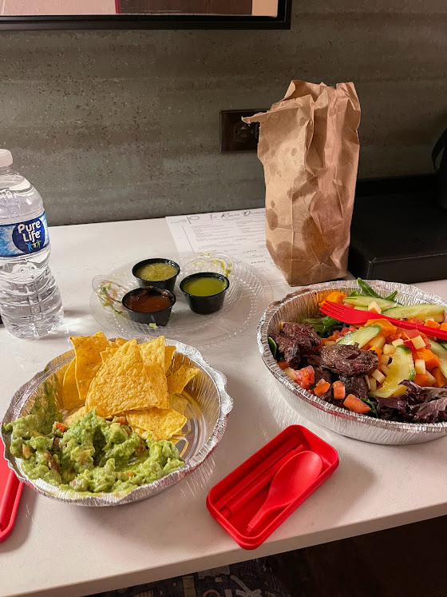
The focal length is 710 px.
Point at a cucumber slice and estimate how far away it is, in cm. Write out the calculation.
Position in the image: (415, 311)
Endpoints: (382, 312), (445, 309)
Apparent size = sqrt((445 - 382)^2 + (312 - 309)^2) = 63 px
Actual size ≈ 6.7 cm
Distance = focal length * actual size / apparent size = 710 * 6.7 / 63 = 75.5 cm
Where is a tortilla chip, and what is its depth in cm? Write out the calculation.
Position in the image: (127, 384)
Endpoints: (87, 396), (163, 372)
Apparent size = sqrt((163 - 87)^2 + (396 - 372)^2) = 80 px
Actual size ≈ 7.5 cm
Distance = focal length * actual size / apparent size = 710 * 7.5 / 80 = 66.6 cm
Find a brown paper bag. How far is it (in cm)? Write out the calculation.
Position in the image: (310, 178)
Endpoints: (306, 284), (313, 84)
Apparent size = sqrt((313 - 306)^2 + (284 - 84)^2) = 200 px
Actual size ≈ 23.1 cm
Distance = focal length * actual size / apparent size = 710 * 23.1 / 200 = 82.0 cm
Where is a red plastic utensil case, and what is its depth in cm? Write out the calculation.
Position in the image: (258, 483)
Endpoints: (221, 526), (317, 436)
Apparent size = sqrt((317 - 221)^2 + (526 - 436)^2) = 132 px
Actual size ≈ 11.3 cm
Distance = focal length * actual size / apparent size = 710 * 11.3 / 132 = 60.8 cm
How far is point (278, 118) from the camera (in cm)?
80.2
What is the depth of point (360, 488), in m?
0.627
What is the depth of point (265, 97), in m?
1.011
